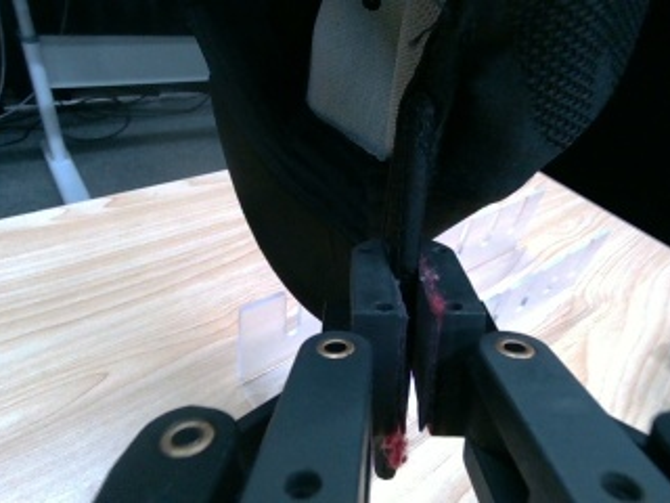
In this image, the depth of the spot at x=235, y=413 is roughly 0.9 ft.
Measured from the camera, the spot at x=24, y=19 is 4.1 ft away.
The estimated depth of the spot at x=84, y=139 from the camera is 5.3 ft.
